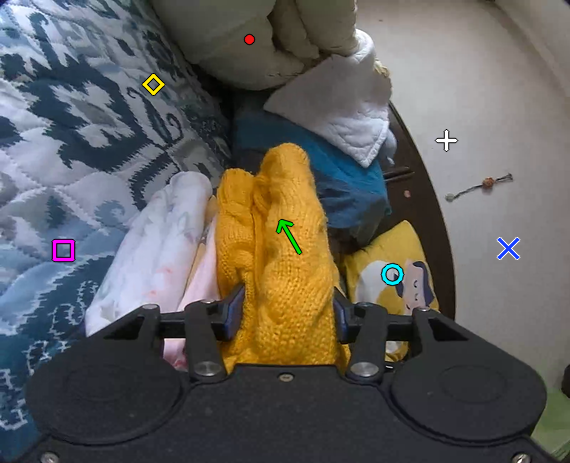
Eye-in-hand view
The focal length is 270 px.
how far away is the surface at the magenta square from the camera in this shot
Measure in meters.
0.116m
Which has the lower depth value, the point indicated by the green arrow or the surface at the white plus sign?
the point indicated by the green arrow
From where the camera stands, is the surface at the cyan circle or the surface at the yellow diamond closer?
the surface at the yellow diamond
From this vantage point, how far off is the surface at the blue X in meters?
0.803m
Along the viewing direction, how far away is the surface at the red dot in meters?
0.358m
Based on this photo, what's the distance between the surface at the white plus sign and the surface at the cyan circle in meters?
0.677m
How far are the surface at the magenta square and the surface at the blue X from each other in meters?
1.250m
